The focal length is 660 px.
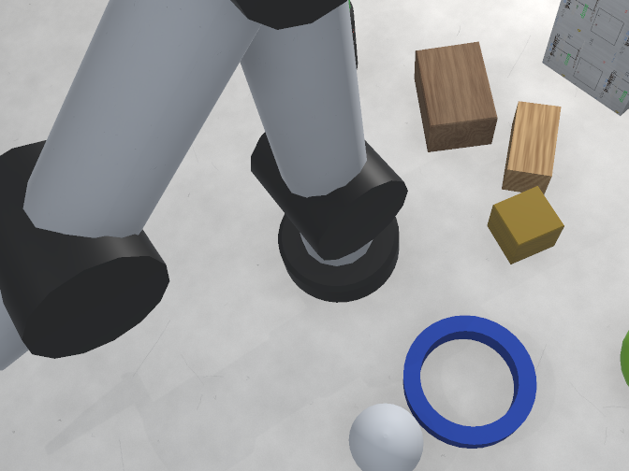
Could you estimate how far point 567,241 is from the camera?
1.929 feet

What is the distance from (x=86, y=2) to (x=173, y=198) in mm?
307

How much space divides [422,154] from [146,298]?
0.360m

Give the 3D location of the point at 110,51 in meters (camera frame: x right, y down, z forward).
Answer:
(-0.087, -0.079, 0.279)

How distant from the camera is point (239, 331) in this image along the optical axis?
1.924 ft

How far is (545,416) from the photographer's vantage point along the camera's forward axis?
1.733 feet

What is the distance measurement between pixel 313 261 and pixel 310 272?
0.035 feet

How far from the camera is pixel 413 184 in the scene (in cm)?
62.9

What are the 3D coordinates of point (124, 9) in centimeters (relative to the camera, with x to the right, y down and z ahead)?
(-7.9, -9.4, 27.2)

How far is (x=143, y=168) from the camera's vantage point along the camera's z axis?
0.305 m

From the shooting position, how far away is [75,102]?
11.64 inches

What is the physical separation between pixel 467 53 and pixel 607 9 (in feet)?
0.407

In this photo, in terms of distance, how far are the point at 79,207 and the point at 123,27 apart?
0.293 feet

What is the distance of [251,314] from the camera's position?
592 millimetres

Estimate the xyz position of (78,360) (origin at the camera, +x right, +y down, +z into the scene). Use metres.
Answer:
(-0.215, 0.114, 0.592)

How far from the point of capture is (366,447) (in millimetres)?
483

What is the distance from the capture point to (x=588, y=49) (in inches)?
23.94
